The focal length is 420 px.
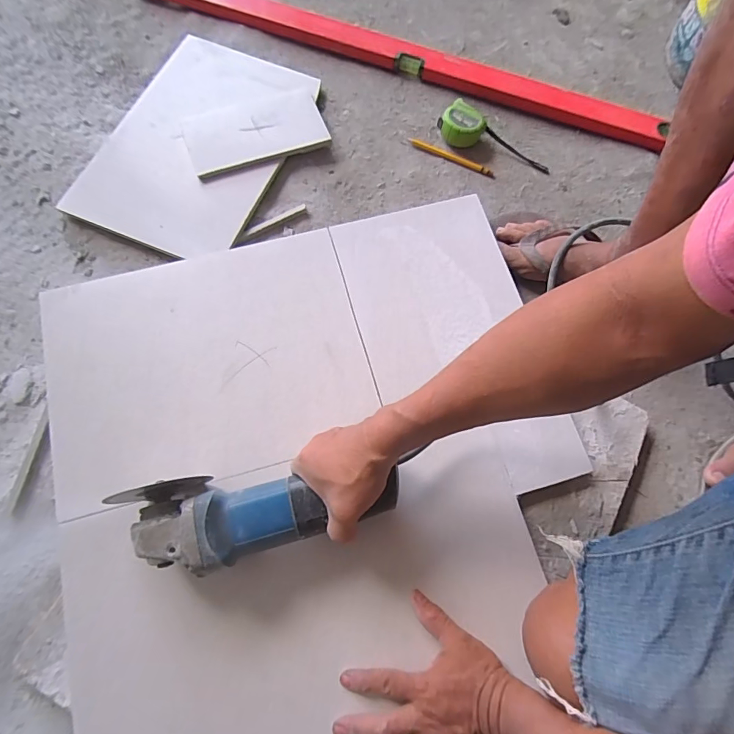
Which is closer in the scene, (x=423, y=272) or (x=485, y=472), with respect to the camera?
(x=485, y=472)

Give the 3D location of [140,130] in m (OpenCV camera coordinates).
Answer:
(-0.339, -0.352, 0.634)

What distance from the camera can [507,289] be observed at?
21.81 inches

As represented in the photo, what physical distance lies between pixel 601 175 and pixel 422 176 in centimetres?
28.3

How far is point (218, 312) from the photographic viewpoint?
0.53 m

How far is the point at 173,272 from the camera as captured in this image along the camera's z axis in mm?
546

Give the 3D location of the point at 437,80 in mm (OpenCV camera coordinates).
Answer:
(114, -462, 685)

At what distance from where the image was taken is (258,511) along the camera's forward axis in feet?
1.34

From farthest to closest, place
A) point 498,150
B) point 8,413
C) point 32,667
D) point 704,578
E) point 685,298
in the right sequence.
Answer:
point 498,150, point 8,413, point 32,667, point 704,578, point 685,298

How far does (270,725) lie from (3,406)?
471mm

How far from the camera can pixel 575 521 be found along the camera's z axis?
0.49 metres

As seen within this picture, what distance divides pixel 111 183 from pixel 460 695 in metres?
0.75

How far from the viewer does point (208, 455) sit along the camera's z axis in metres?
0.48

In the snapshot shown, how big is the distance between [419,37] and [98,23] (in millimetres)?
530

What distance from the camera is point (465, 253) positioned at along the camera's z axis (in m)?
0.57

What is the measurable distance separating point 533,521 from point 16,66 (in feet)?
3.26

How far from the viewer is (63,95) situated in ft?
2.13

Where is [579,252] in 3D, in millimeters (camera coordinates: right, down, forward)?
(270, -145, 540)

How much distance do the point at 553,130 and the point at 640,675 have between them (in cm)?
72.0

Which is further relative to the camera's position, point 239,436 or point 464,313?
point 464,313

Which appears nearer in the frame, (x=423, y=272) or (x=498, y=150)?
(x=423, y=272)

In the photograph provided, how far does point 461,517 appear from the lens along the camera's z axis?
478 mm

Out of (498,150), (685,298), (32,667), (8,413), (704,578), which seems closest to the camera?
(685,298)
